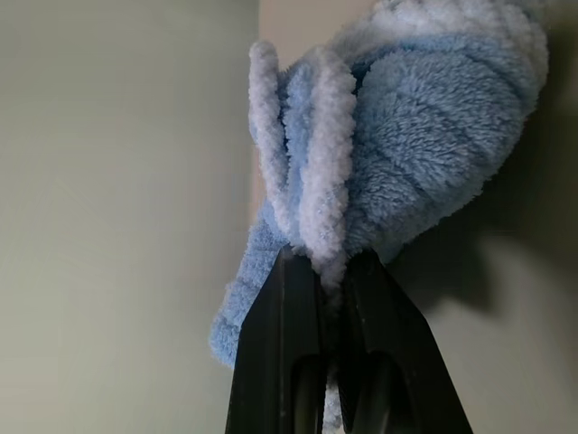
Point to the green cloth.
I don't see the green cloth anywhere in the frame.
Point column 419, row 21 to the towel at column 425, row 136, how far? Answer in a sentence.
Measured point to point, point column 419, row 21 and the towel at column 425, row 136 are 2.8 cm apart.
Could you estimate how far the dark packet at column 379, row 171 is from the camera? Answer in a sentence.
This photo doesn't show any dark packet.
